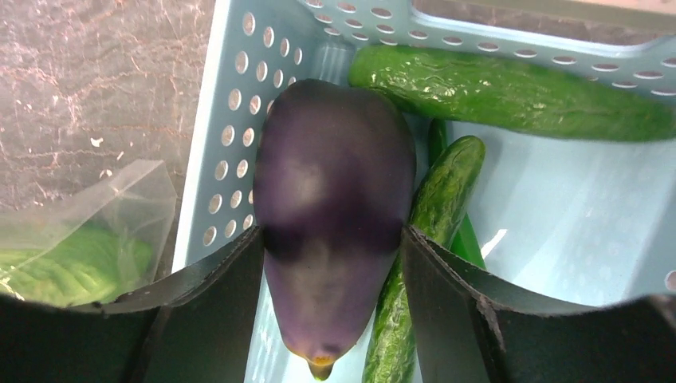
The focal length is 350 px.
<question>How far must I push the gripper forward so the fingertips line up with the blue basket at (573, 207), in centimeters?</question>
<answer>2.5 cm.</answer>
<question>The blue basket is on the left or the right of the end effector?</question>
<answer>Right, no doubt.</answer>
